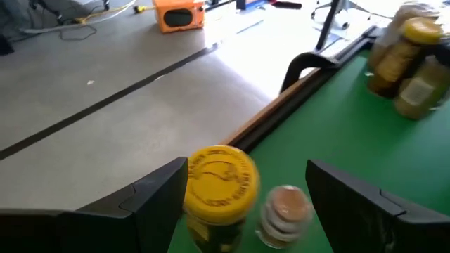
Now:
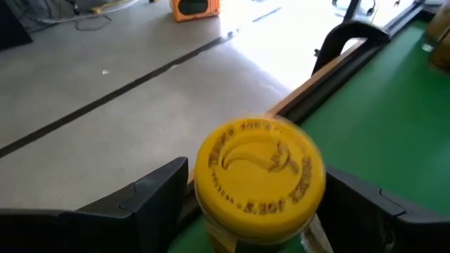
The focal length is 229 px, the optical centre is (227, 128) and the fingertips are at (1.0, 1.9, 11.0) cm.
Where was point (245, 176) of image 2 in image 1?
[208, 184]
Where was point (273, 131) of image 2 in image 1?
[227, 155]
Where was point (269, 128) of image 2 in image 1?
[225, 154]
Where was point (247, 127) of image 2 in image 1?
[211, 154]
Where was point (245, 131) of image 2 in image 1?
[210, 155]
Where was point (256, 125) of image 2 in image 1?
[217, 151]
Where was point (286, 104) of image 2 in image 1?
[253, 122]
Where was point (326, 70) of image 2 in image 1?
[286, 94]
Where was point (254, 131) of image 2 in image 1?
[216, 155]
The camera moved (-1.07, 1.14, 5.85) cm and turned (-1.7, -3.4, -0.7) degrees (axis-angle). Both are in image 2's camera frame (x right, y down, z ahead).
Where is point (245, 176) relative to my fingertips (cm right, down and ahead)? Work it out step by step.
Match in image 1: (208, 184)
Lens distortion: small
Corrected for the turn = (208, 184) rotated by (1.7, 3.4, 0.7) degrees = (221, 177)
Disparity in x = 221 − 245 = -24 px
Pixels from centre = 221 − 227 = -6 px
Depth = (focal length × move right − pixels from centre × move ahead) / disparity = (229 × (-1.07) − (-6) × 5.85) / (-24) = (-245.03 − (-35.1)) / (-24) = -209.93 / (-24) = 8.7 cm
Right of the camera = (x − centre x) × depth / focal length = (245 − 227) × 8.7 / 229 = 0.7 cm
Down from the camera = (y − centre y) × depth / focal length = (176 − 128) × 8.7 / 229 = 1.8 cm
From the fingertips = (right, down, depth) − fingertips = (0.7, 1.8, 8.7) − (1.0, 1.9, 11.0) = (-0.3, -0.1, -2.3) cm
If I closed now, would that point be between the fingertips? yes
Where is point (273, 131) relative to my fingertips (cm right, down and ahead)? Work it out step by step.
Match in image 1: (227, 155)
Lens distortion: small
Corrected for the turn = (227, 155) rotated by (1.7, 3.4, 0.7) degrees = (240, 148)
Disparity in x = 240 − 273 = -33 px
Pixels from centre = 240 − 227 = 13 px
Depth = (focal length × move right − pixels from centre × move ahead) / disparity = (229 × (-1.07) − 13 × 5.85) / (-33) = (-245.03 − 76.05) / (-33) = -321.08 / (-33) = 9.7 cm
Right of the camera = (x − centre x) × depth / focal length = (273 − 227) × 9.7 / 229 = 1.9 cm
Down from the camera = (y − centre y) × depth / focal length = (131 − 128) × 9.7 / 229 = 0.1 cm
From the fingertips = (right, down, depth) − fingertips = (1.9, 0.1, 9.7) − (1.0, 1.9, 11.0) = (0.9, -1.8, -1.3) cm
If I closed now, would that point be between the fingertips? no
